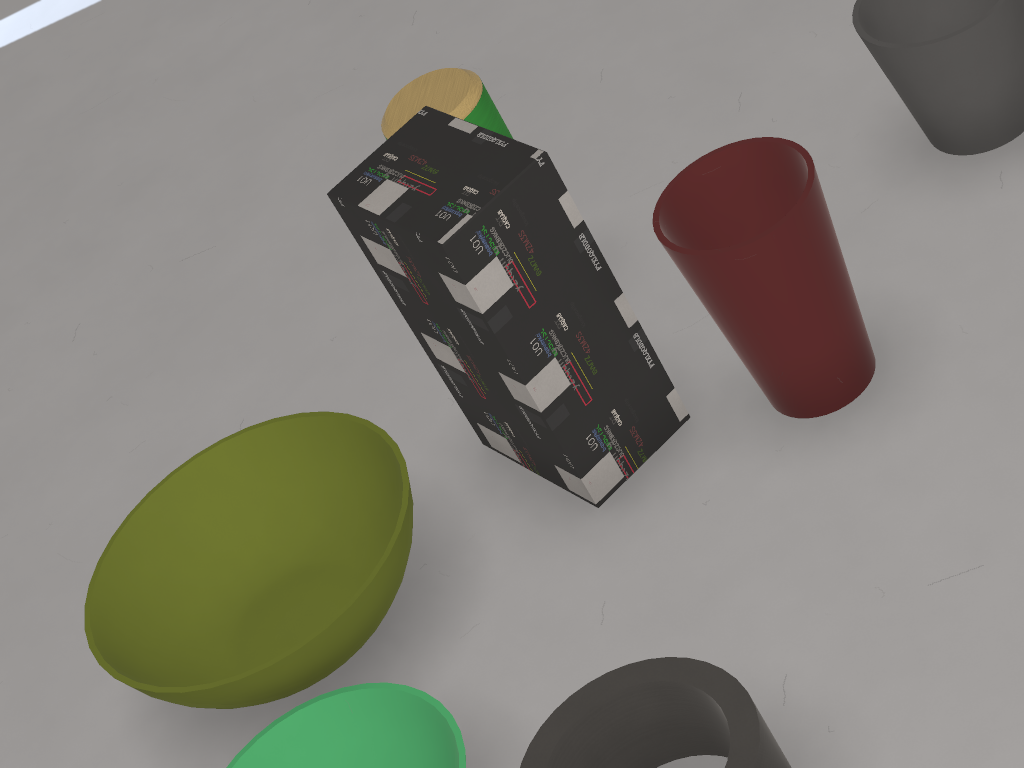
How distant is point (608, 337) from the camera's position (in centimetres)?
106.6

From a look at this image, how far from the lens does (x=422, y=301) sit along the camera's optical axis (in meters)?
1.071

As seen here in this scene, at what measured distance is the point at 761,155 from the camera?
105.1 centimetres

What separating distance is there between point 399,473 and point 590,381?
0.326 ft

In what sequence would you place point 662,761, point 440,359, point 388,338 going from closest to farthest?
point 662,761, point 440,359, point 388,338

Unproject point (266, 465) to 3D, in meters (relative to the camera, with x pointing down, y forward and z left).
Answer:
(0.039, 1.159, 0.118)

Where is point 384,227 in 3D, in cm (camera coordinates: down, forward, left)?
(-6.7, 103.6, 5.5)

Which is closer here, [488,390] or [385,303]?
[488,390]

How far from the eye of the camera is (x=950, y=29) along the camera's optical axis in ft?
3.875

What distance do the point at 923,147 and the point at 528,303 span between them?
0.844ft

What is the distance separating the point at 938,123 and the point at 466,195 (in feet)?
0.865

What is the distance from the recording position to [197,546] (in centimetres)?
115.7

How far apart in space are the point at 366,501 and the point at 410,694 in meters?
0.148

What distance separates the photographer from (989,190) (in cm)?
113.7

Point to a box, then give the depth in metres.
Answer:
(512, 301), 1.027 metres

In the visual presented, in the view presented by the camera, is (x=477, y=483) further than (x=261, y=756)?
Yes

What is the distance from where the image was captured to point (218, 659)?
3.689 feet

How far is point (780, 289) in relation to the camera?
3.342ft
